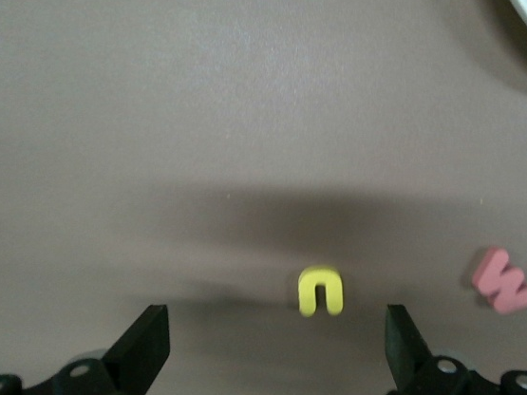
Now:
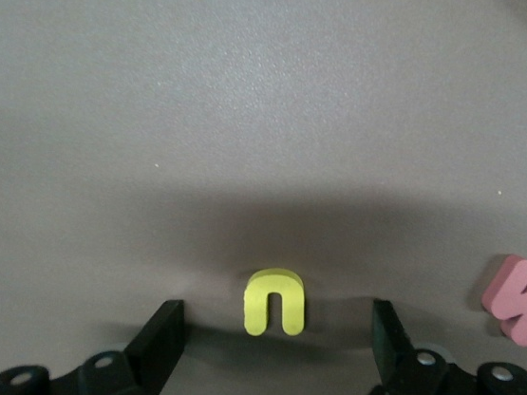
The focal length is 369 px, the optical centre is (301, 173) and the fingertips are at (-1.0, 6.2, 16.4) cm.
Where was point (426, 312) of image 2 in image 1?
[431, 293]
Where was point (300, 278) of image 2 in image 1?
[338, 273]
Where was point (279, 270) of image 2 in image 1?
[322, 267]
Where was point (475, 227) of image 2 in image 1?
[463, 226]
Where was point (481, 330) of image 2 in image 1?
[473, 304]
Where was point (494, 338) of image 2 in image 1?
[482, 309]
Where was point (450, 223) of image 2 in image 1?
[445, 224]
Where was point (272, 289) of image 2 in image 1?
[318, 281]
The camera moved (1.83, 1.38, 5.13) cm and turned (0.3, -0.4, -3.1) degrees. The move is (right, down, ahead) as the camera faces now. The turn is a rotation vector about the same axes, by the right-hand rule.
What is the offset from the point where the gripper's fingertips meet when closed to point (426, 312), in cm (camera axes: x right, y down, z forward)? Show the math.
Same point in image 1: (431, 293)
Lens distortion: small, but the parallax is too slight for a reliable depth
Depth ≈ 14.8 cm
Right of the camera ≈ 5.1 cm
Down from the camera ≈ 5.7 cm
From the fingertips = (right, down, depth) - fingertips = (5.1, 5.7, 14.8) - (-1.0, 6.2, 16.4) = (6.1, -0.5, -1.6) cm
Would closing now pinch that exact spot? no
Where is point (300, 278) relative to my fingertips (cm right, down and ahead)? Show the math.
Same point in image 1: (338, 273)
Lens distortion: small
Corrected for the turn = (338, 273) rotated by (-0.3, 0.4, 3.1) degrees = (335, 277)
Disparity in x = 335 - 300 = 35 px
Pixels from centre = 335 - 301 = 34 px
Depth = (focal length × move right - pixels from centre × move ahead) / disparity = (369 × 1.83 - 34 × 5.13) / 35 = (675.27 - 174.42) / 35 = 500.85 / 35 = 14.3 cm
Right of the camera = (x - centre x) × depth / focal length = (300 - 301) × 14.3 / 369 = 0.0 cm
Down from the camera = (y - centre y) × depth / focal length = (278 - 173) × 14.3 / 369 = 4.1 cm
From the fingertips = (right, down, depth) - fingertips = (0.0, 4.1, 14.3) - (-1.0, 6.2, 16.4) = (1.0, -2.1, -2.1) cm
Would closing now pinch that exact spot? no
